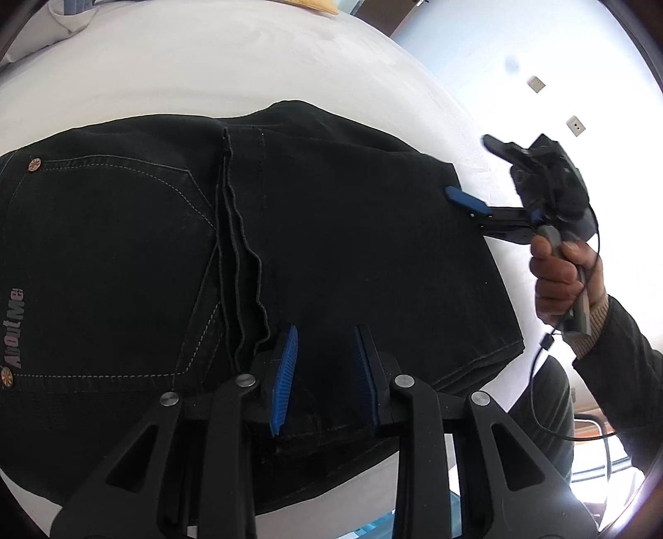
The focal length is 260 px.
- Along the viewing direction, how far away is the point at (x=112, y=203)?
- 0.110 metres
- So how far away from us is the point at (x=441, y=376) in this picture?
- 0.156 metres
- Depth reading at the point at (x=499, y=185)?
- 0.474 metres
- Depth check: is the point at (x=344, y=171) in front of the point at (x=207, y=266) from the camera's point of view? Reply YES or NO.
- NO
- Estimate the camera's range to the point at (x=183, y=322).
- 0.116 metres
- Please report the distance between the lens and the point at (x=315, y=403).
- 0.123 metres
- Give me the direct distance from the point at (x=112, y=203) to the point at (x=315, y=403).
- 0.166 metres
